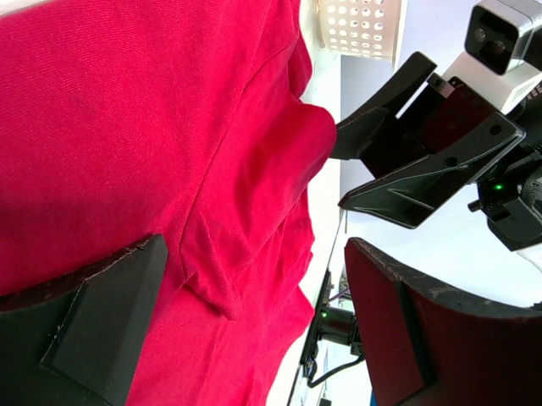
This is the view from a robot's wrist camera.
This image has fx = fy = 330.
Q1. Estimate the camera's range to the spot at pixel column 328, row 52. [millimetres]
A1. 439 mm

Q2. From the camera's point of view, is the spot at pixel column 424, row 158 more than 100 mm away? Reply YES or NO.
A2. YES

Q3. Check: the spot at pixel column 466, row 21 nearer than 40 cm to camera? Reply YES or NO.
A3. NO

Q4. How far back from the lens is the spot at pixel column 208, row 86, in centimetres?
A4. 16.7 cm

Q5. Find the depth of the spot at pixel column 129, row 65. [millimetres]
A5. 119 mm

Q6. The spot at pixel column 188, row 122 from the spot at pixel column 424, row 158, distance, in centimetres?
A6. 16.9 cm

